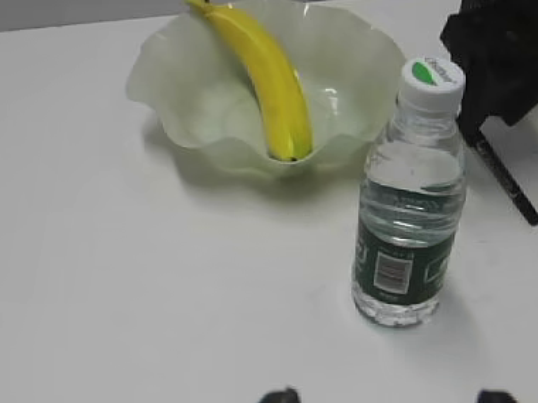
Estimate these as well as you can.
required jaw opening for the bottle ... 6 centimetres.
width of the barcode in scene ... 2 centimetres.
depth reading for the barcode ... 40 centimetres.
the barcode seen at (x=391, y=272) → the bottle seen at (x=414, y=187) length ... 6 centimetres.
